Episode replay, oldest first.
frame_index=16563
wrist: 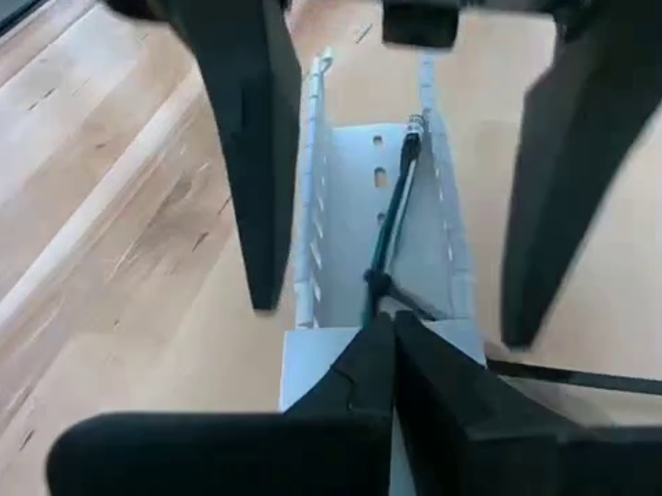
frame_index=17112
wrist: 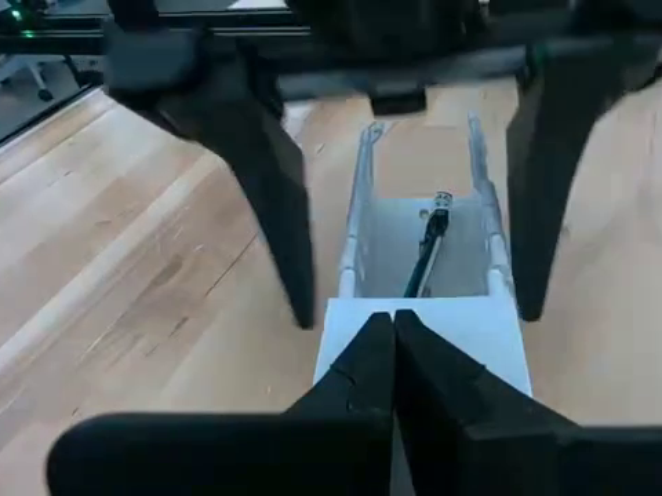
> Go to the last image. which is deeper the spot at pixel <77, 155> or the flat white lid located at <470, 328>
the spot at pixel <77, 155>
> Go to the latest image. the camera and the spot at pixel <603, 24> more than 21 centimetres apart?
no
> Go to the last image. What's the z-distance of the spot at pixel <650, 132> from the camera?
21.9 centimetres
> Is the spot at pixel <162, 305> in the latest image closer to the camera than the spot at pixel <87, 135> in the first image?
yes
